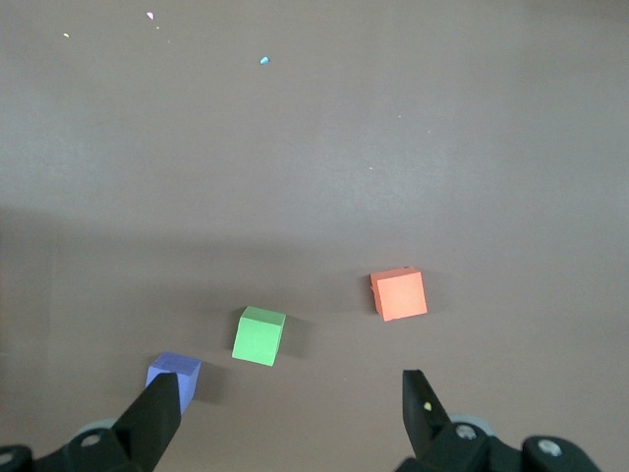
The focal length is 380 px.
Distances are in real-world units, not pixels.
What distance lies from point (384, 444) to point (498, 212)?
406mm

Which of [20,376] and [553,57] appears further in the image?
[20,376]

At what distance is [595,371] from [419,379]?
0.632 metres

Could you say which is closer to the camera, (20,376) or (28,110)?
(28,110)

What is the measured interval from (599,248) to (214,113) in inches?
24.24

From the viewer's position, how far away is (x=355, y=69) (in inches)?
21.76

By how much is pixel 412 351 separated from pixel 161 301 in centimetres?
39.4

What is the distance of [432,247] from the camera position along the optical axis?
1.890 feet

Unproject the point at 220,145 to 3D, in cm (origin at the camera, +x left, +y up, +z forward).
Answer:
(14.2, 13.7, 56.1)

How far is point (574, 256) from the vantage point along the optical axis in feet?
1.897

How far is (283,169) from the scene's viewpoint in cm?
56.5

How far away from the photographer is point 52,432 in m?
0.597

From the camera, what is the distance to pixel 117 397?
1.945 ft

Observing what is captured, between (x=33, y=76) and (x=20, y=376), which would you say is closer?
(x=33, y=76)

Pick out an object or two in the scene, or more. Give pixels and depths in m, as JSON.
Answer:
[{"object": "purple cube", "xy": [175, 362], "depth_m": 0.563}, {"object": "green cube", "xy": [259, 336], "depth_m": 0.526}, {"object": "orange cube", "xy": [399, 295], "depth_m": 0.521}]

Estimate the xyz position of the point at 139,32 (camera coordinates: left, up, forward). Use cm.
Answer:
(25.8, 29.7, 54.6)

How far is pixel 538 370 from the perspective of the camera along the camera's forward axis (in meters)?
0.594

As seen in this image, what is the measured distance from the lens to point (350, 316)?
1.917ft
